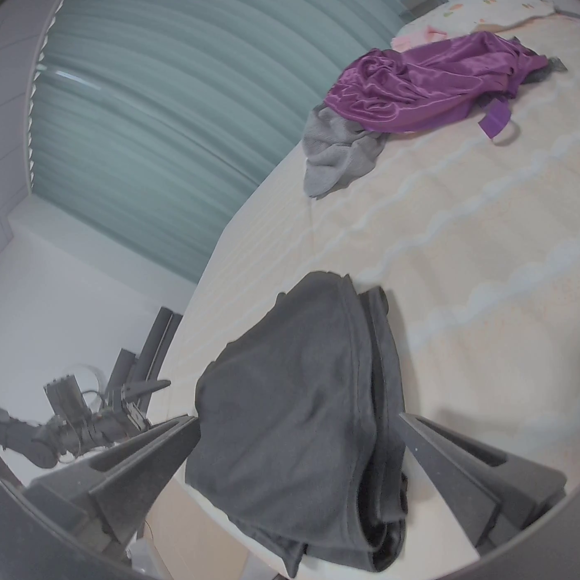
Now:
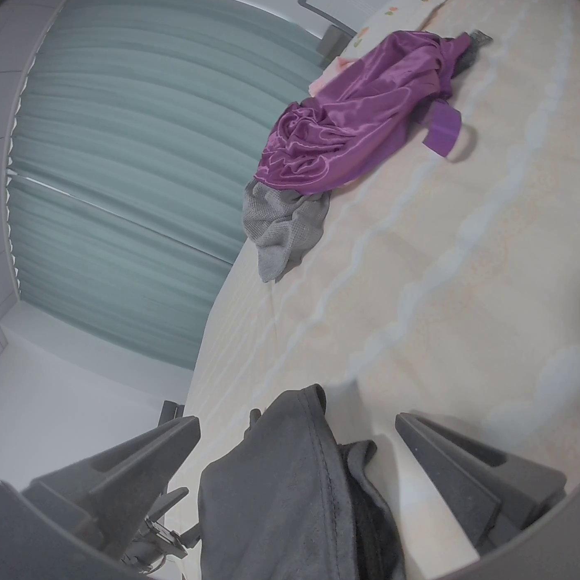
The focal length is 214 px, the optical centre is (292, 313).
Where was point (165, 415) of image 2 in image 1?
[159, 322]
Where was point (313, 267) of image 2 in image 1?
[361, 190]
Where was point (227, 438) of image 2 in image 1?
[243, 323]
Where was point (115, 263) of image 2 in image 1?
[137, 163]
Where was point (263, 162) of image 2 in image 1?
[334, 92]
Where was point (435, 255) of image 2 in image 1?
[463, 198]
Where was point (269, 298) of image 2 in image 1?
[308, 211]
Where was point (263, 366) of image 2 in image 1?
[296, 263]
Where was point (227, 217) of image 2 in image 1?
[264, 135]
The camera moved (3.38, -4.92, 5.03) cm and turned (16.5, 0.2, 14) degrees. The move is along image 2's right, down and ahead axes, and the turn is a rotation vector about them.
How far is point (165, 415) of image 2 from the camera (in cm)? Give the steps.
In image 1: (159, 322)
Lens distortion: too large to triangulate
Depth ~ 202.5 cm
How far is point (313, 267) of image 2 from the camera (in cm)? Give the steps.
In image 1: (361, 190)
Lens distortion: too large to triangulate
Depth ~ 24.1 cm
